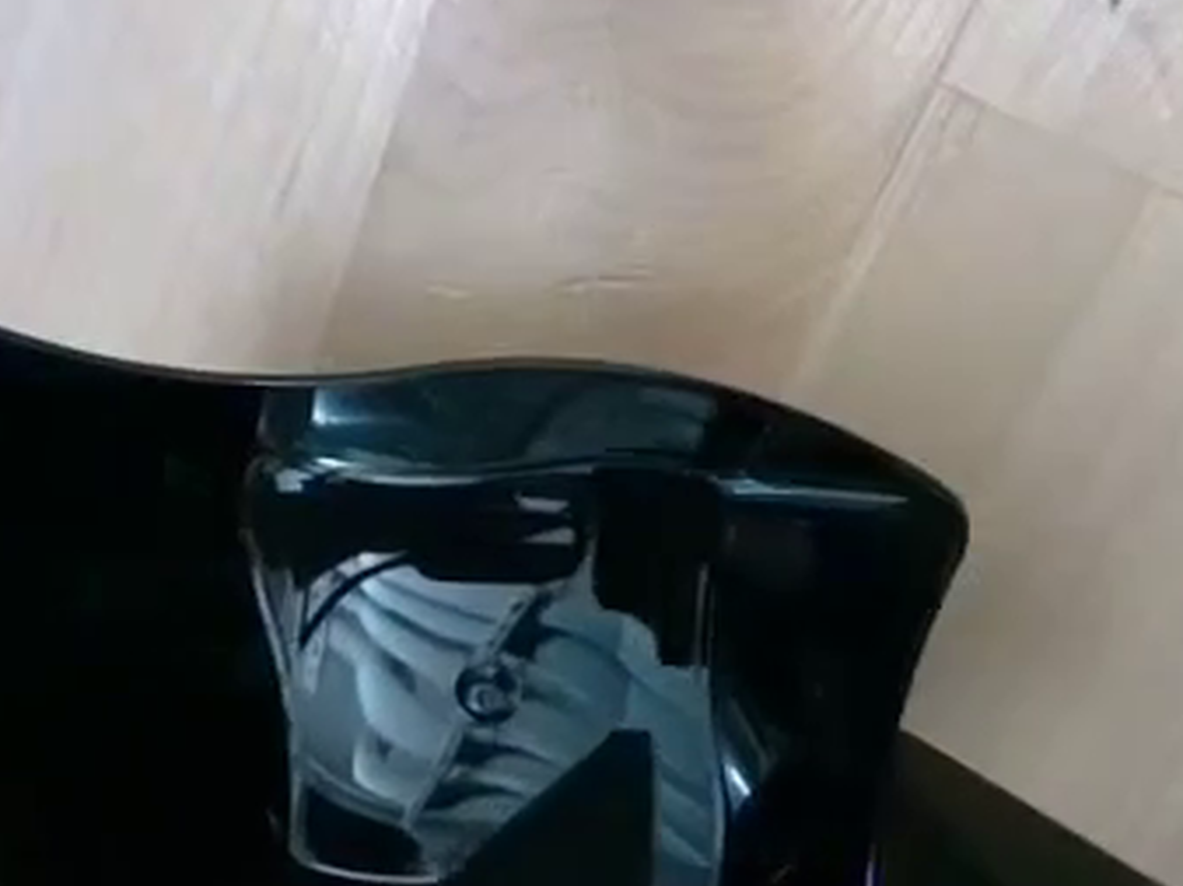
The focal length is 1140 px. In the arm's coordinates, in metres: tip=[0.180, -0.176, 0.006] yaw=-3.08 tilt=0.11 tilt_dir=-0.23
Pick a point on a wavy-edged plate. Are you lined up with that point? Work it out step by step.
Wavy-edged plate: at (435, 709)
Going straight down, the gripper lands at: (719, 777)
Error right in the image ≈ -0.027 m
Error up in the image ≈ 0.007 m
Image right, in the arm's axes = (cos(yaw), sin(yaw)) = (cos(-3.08), sin(-3.08)) = (-0.998, -0.062)
Image up, in the arm's axes = (-sin(yaw), cos(yaw)) = (0.062, -0.998)
Move = error right × image right + error up × image up = -0.027 × (-0.998, -0.062) + 0.007 × (0.062, -0.998) = (0.027, -0.005) m
New position = tip + move = (0.180, -0.176) + (0.027, -0.005) = (0.207, -0.181) m
Length of the move = √(0.027² + (-0.005)²) = 0.027 m
Lined up (within 0.02 m)? 0.027 ≥ 0.02, so no
